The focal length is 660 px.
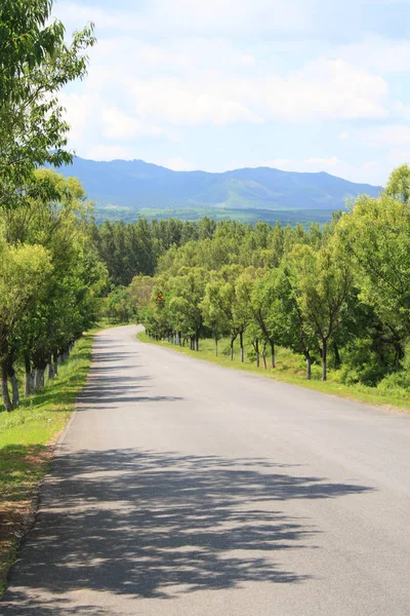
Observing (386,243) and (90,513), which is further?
(386,243)

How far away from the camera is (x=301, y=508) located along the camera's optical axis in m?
8.88

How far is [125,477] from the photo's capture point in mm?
11664

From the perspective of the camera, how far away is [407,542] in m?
7.12

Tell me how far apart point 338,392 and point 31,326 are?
14.5 meters

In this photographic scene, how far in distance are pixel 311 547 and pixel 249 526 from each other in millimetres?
1175

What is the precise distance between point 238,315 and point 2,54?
55.2 metres

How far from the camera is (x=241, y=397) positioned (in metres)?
26.2

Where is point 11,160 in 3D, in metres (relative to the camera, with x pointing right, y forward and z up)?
(-3.74, 12.83, 2.85)

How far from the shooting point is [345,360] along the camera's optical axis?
4959 centimetres

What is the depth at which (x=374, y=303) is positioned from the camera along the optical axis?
34781 millimetres

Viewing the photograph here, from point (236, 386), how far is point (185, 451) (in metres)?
17.5

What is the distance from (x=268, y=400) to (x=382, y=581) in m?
19.0

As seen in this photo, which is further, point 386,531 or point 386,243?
point 386,243

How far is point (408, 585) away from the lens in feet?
19.2

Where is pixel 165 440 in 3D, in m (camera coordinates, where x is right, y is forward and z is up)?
(-0.95, 15.93, -3.19)

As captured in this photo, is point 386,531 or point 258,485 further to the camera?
point 258,485

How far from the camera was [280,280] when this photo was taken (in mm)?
53125

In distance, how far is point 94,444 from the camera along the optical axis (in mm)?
15867

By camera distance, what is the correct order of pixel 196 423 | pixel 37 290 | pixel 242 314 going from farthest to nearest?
1. pixel 242 314
2. pixel 37 290
3. pixel 196 423

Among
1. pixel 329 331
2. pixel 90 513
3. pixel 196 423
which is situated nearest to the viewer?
pixel 90 513

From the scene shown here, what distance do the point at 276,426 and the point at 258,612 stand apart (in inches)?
481

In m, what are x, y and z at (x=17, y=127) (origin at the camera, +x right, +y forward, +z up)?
(-3.88, 13.75, 3.73)
